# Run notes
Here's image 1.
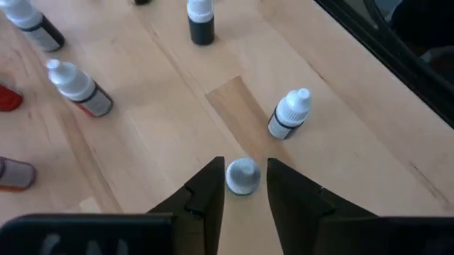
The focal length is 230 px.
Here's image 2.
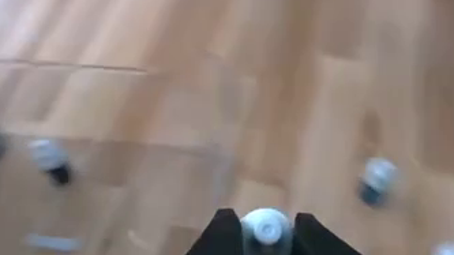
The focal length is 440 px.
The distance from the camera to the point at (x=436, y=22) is 17.1 inches.
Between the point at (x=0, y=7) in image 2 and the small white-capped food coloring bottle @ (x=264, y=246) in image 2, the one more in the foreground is the small white-capped food coloring bottle @ (x=264, y=246) in image 2.
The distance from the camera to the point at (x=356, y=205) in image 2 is 13.1 inches.
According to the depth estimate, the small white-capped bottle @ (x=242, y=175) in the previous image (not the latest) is 4.2 inches from the camera.
